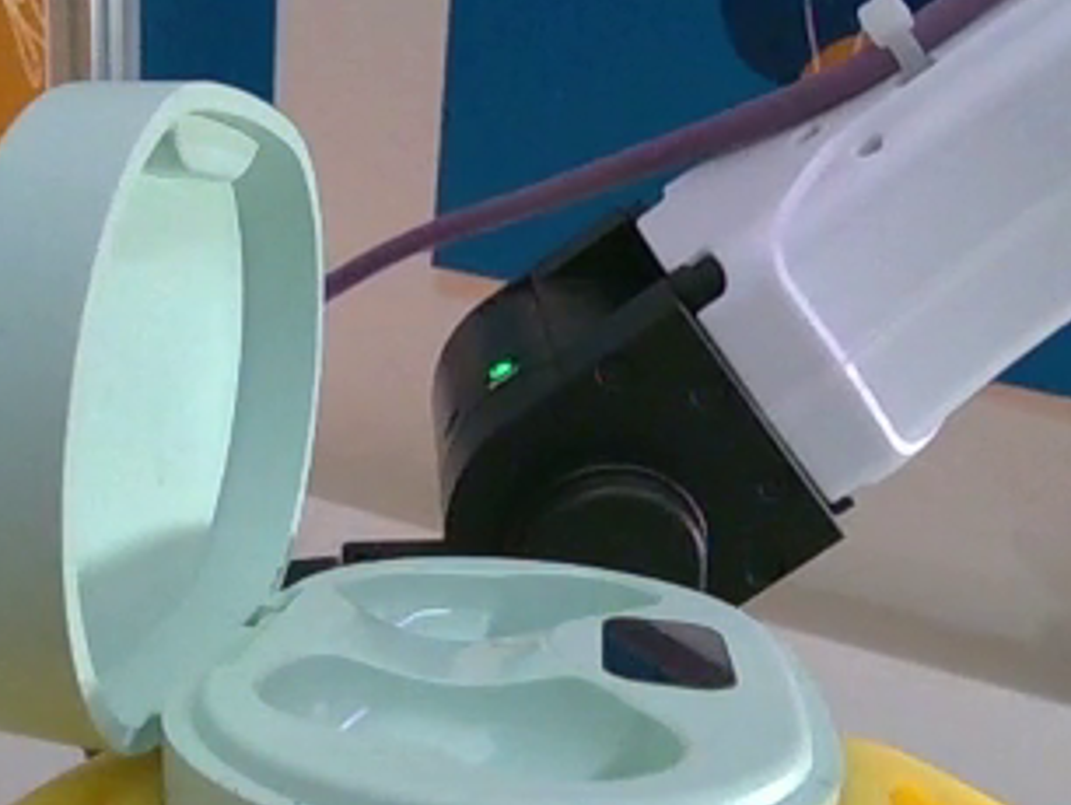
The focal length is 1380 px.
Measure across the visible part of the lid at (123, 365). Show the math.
Actual span ≈ 3.8 cm
Opposite edges: (76, 744), (158, 84)
Span in pixels = √((158 − 76)² + (744 − 84)²) = 665 px
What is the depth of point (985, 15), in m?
0.251
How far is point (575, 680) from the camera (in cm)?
8.1
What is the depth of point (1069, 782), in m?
0.595
